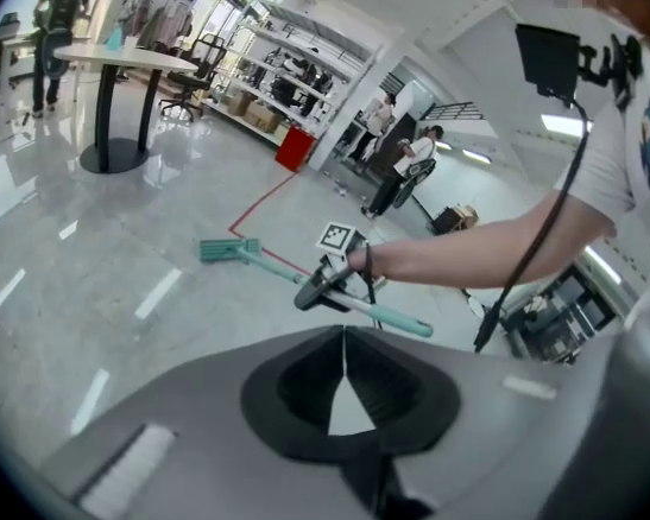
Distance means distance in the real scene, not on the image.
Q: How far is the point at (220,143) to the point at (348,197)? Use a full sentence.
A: As the crow flies, the point at (220,143) to the point at (348,197) is 1.81 meters.
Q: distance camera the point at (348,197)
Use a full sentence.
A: Along the camera's viewing axis, the point at (348,197) is 2.55 meters out.
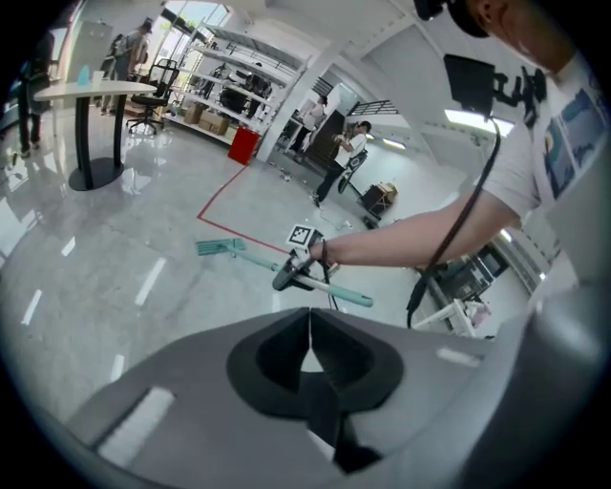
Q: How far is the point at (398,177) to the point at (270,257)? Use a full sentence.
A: As the crow flies, the point at (398,177) to the point at (270,257) is 4.50 meters.
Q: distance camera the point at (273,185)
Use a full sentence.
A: Along the camera's viewing axis, the point at (273,185) is 1.97 meters out.
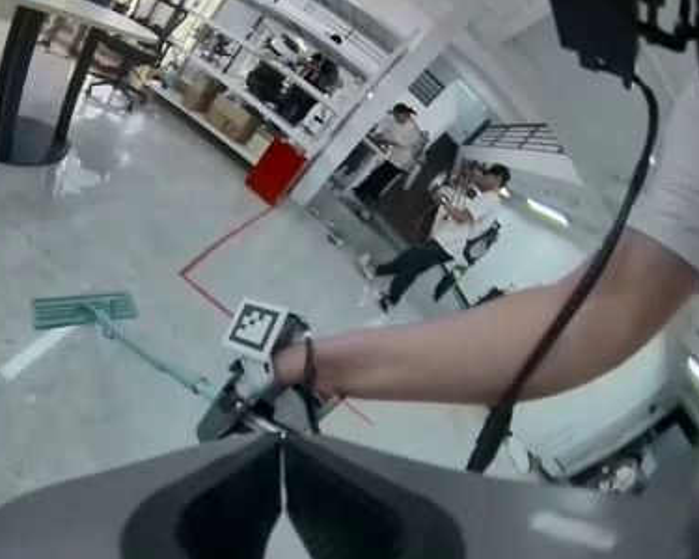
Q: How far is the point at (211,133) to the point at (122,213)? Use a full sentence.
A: As the crow flies, the point at (211,133) to the point at (122,213) is 2.01 meters.
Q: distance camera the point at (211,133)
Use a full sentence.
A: Along the camera's viewing axis, the point at (211,133) is 2.54 meters out.
